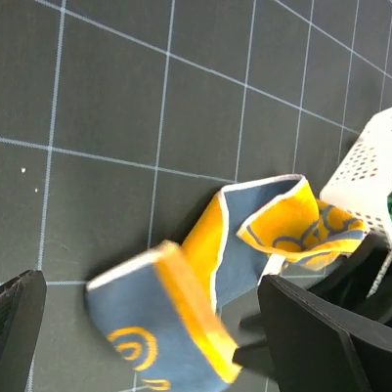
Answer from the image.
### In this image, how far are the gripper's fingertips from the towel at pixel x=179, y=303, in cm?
15.5

